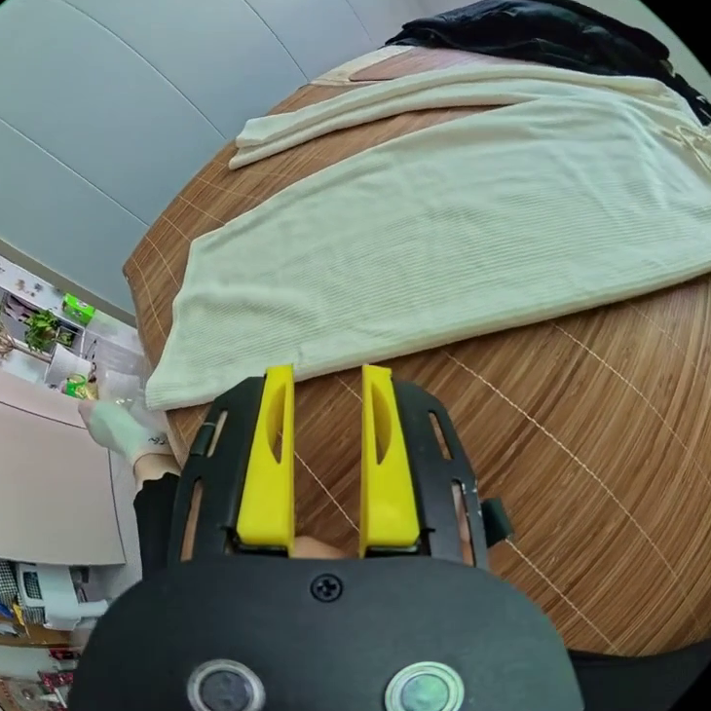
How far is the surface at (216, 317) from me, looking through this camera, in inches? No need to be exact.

14 in.

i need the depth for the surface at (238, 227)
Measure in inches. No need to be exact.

16 in.

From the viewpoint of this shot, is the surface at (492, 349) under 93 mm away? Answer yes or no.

No.

